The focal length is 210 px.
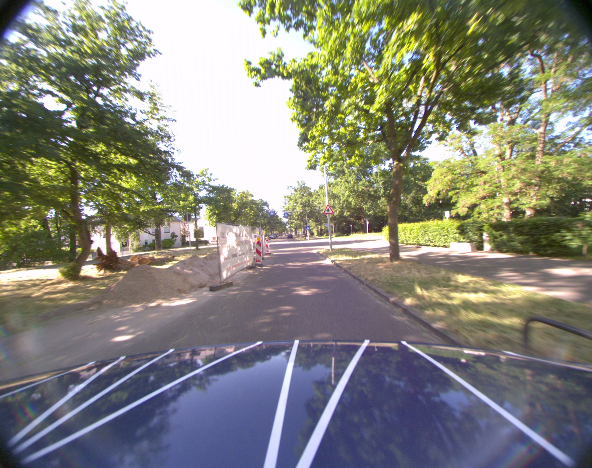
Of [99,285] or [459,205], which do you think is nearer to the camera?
[99,285]

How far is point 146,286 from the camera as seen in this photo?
19.2 ft

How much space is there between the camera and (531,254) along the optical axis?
7.28m

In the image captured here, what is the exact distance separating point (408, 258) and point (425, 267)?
2280 millimetres

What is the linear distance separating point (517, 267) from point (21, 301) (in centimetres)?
1492

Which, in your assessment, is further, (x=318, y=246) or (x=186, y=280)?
(x=318, y=246)

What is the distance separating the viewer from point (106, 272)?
997cm

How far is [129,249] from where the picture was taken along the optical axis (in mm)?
42313

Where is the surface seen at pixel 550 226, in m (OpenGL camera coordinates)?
(8.16, 0.31, -6.71)

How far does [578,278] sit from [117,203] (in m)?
14.5

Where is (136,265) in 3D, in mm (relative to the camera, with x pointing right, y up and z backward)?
(-8726, -1580, -11323)

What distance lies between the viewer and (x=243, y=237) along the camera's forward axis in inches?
331

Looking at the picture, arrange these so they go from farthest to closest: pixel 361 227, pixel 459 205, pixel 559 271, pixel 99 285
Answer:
pixel 361 227 → pixel 459 205 → pixel 99 285 → pixel 559 271

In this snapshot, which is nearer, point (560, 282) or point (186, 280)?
point (560, 282)

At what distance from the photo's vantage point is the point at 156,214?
11.8 meters

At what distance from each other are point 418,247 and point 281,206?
2136 inches

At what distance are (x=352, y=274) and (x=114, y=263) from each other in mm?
11372

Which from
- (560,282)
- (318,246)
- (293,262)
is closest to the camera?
(560,282)

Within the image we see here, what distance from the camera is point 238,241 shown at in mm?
7800

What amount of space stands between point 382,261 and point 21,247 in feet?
82.8

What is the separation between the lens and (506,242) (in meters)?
8.06

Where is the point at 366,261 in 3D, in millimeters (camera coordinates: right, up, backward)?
(3231, -1188, -9712)

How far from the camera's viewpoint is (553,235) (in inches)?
257
